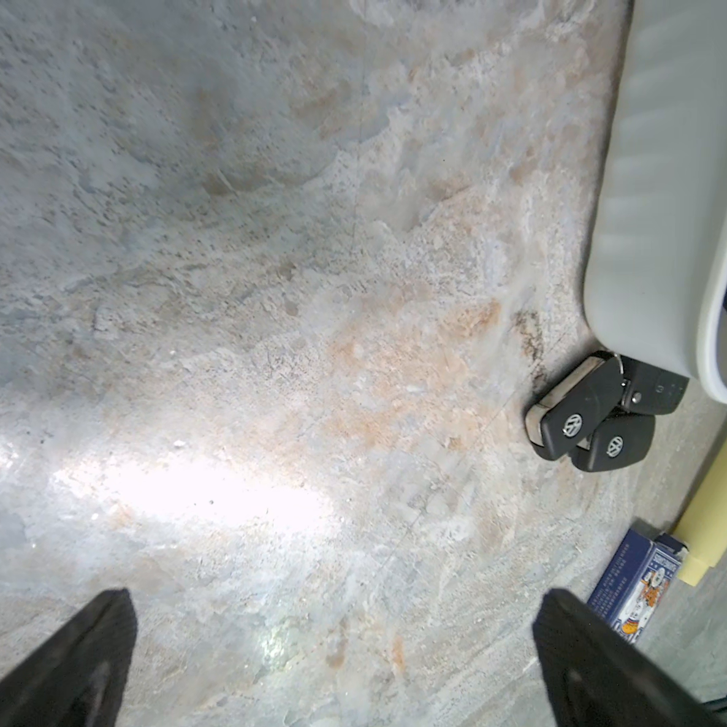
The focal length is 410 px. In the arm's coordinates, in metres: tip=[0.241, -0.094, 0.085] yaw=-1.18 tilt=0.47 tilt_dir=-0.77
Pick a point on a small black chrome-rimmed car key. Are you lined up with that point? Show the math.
Small black chrome-rimmed car key: at (577, 404)
Where the gripper would land: (249, 456)
Error right in the image ≈ 0.172 m
Error up in the image ≈ -0.002 m
Image right, in the arm's axes = (cos(yaw), sin(yaw)) = (cos(-1.18), sin(-1.18)) = (0.381, -0.925)
Image up, in the arm's axes = (-sin(yaw), cos(yaw)) = (0.925, 0.381)
Move = error right · image right + error up · image up = 0.172 · (0.381, -0.925) + (-0.002) · (0.925, 0.381) = (0.064, -0.160) m
Goal = tip + move = (0.241, -0.094) + (0.064, -0.160) = (0.305, -0.254) m
Distance to move = √(0.064² + (-0.160)²) = 0.172 m
Lined up (within 0.02 m)? 0.172 ≥ 0.02, so no
